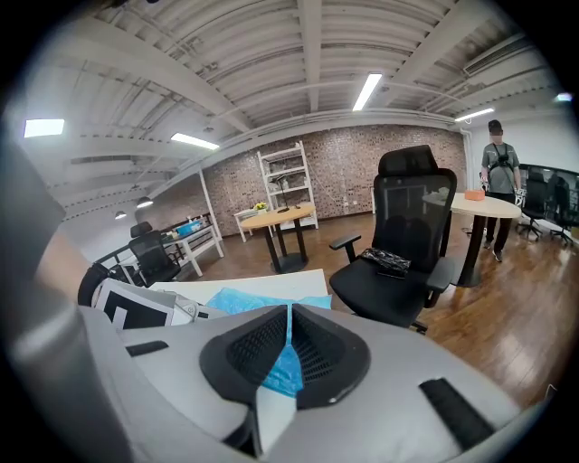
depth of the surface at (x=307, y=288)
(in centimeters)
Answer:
33 cm.
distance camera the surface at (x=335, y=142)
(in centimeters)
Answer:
302 cm.
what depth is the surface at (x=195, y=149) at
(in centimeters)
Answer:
314 cm.
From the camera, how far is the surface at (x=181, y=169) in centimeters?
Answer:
351 cm.
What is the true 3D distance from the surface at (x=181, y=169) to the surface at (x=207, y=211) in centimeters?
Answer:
169 cm.
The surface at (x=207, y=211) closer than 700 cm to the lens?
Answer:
Yes.
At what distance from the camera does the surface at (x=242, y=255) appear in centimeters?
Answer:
263 cm.
